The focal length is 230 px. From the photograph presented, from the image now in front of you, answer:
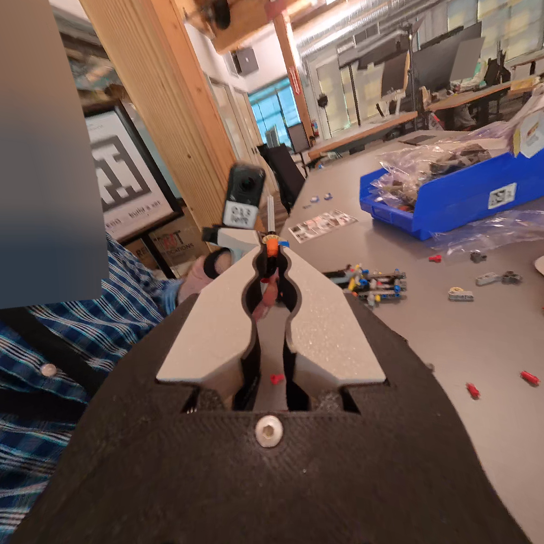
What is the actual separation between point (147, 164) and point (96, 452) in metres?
0.73

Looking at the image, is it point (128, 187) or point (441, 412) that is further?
point (128, 187)

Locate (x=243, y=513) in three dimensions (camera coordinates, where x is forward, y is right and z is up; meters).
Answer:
(0.039, -0.005, -0.041)

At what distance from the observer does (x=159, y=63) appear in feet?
1.97

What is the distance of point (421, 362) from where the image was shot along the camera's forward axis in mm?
69

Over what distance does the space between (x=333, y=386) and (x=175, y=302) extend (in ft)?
1.00

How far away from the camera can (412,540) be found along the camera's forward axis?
0.04 metres

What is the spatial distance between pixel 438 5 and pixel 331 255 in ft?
24.66

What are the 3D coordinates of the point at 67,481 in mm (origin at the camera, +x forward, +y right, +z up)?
(46, -40, -41)

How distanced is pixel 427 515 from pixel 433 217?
44.1cm

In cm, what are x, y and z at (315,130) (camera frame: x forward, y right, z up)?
(466.6, 86.8, 284.8)

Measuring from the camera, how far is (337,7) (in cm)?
474.4

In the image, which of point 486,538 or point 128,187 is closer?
point 486,538

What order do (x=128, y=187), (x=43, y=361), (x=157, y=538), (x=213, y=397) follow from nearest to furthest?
1. (x=157, y=538)
2. (x=213, y=397)
3. (x=43, y=361)
4. (x=128, y=187)

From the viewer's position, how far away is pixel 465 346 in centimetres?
22.9

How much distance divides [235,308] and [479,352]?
255mm

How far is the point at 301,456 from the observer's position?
0.151 ft

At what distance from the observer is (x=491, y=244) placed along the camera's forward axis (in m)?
0.33

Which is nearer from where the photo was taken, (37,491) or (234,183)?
(37,491)

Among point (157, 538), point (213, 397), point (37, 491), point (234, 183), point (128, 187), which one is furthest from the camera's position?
point (128, 187)

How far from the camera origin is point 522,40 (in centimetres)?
457.5

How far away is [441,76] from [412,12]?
1562 millimetres

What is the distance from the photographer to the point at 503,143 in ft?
1.21
